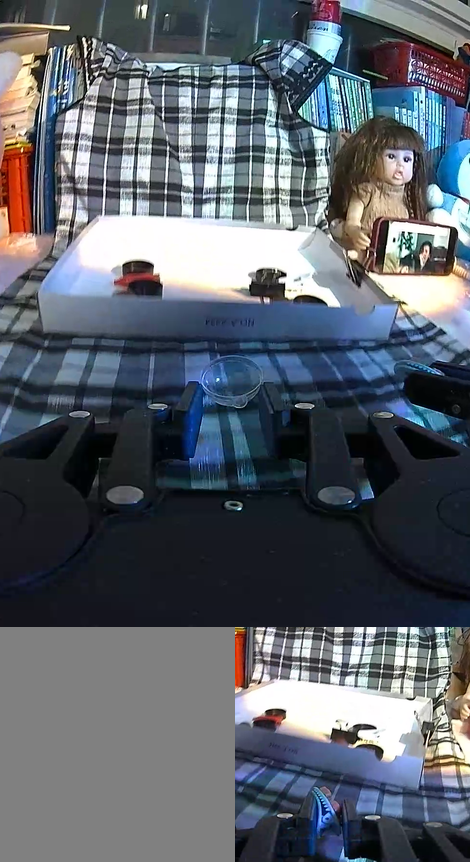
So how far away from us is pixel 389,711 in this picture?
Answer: About 46.4 centimeters.
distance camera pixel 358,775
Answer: About 28.2 centimeters.
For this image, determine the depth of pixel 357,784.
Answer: About 27.5 centimeters.
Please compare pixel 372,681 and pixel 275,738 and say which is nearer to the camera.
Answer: Pixel 275,738.
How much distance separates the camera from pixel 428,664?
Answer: About 47.8 centimeters.
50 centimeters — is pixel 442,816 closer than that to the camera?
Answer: Yes.
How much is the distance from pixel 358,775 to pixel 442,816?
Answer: About 9.3 centimeters.
